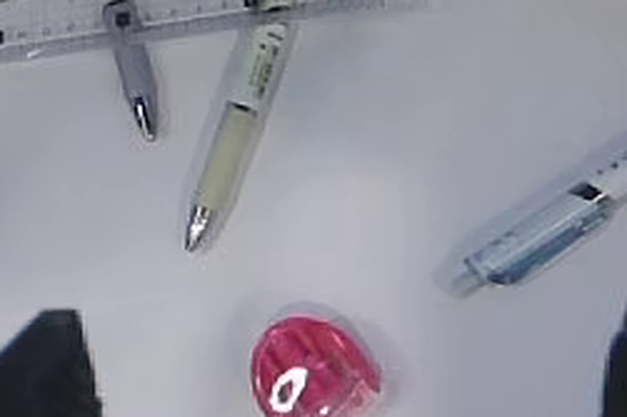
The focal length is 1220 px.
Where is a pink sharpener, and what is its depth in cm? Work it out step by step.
Position in the image: (311, 388)
Edges: (264, 413), (362, 339)
Size in the image = sqrt((362 - 264)**2 + (413 - 339)**2) = 123 px
Physical size ~ 4.0 cm
Depth = focal length * physical size / size in the image = 1220 * 4.0 / 123 = 39.7 cm
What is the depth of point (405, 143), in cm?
44.0
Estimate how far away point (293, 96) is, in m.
0.453
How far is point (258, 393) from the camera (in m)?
0.409
